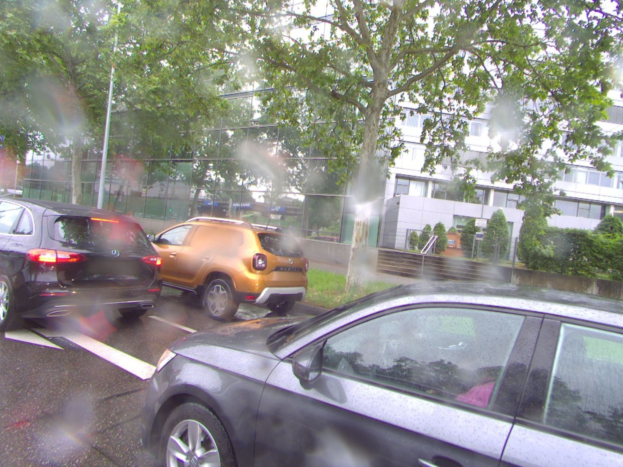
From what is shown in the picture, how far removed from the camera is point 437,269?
1788 cm

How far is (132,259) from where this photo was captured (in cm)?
521

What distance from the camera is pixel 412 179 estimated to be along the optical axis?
44.4 m

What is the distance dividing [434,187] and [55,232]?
43.9 meters

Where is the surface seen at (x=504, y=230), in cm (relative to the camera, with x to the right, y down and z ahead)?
(1002, -14, 1930)

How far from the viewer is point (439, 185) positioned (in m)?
45.1

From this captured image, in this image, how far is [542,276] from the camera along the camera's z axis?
1499 cm

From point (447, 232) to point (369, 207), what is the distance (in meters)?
24.7

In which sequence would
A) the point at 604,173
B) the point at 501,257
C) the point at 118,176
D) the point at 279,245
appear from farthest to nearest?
the point at 118,176
the point at 501,257
the point at 604,173
the point at 279,245

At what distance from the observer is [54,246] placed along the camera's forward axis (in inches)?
183

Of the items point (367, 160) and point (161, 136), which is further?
point (161, 136)

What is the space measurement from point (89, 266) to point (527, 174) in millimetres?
9437

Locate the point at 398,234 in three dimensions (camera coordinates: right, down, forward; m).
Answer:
(8.54, 0.09, 37.19)

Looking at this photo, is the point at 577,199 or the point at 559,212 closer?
the point at 559,212

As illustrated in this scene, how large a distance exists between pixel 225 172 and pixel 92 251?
29867 millimetres

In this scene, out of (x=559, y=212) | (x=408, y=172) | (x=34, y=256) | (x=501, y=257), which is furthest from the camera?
(x=408, y=172)

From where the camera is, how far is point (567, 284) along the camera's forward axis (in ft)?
47.5

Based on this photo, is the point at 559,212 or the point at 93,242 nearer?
the point at 93,242

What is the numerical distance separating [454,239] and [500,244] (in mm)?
12728

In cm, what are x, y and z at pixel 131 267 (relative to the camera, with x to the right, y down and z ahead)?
(-232, 43, 513)

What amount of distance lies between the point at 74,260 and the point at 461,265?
1655 cm

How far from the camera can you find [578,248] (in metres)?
14.4

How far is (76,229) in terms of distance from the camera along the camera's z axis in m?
4.80
